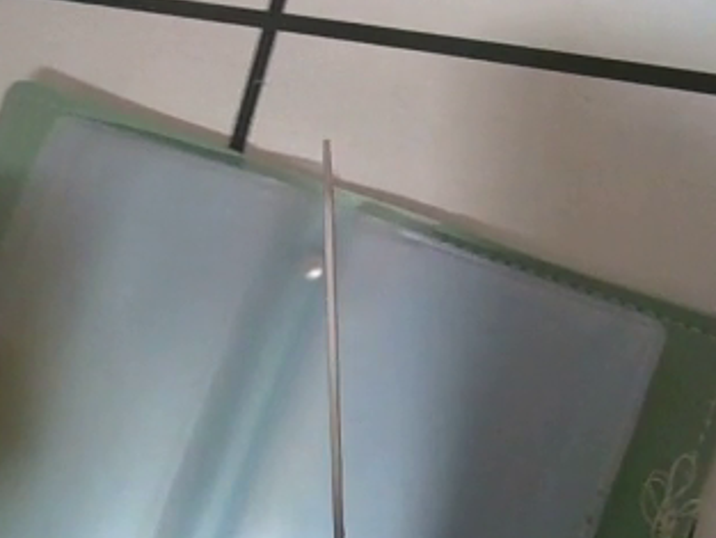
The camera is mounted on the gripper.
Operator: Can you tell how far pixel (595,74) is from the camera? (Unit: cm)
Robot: ~17.0 cm
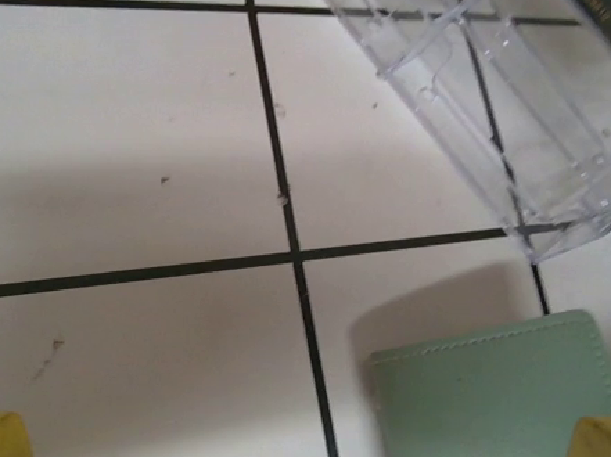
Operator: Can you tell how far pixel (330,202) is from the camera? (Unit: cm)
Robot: ~20.2 cm
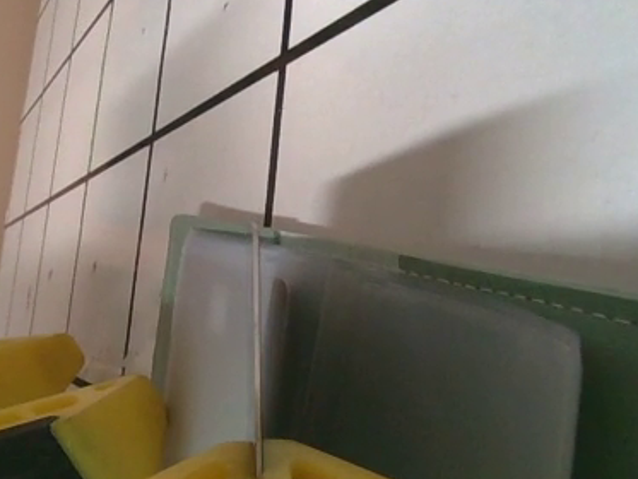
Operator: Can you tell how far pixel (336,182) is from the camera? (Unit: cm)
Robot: ~14.3 cm
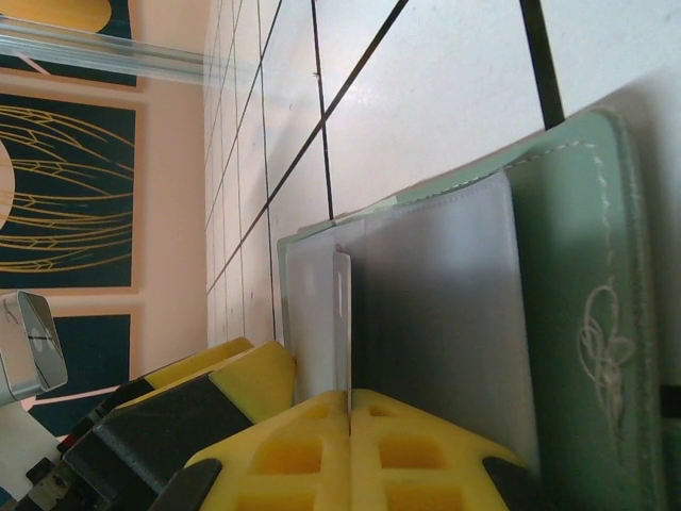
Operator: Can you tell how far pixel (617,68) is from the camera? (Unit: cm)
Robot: ~5.9 cm
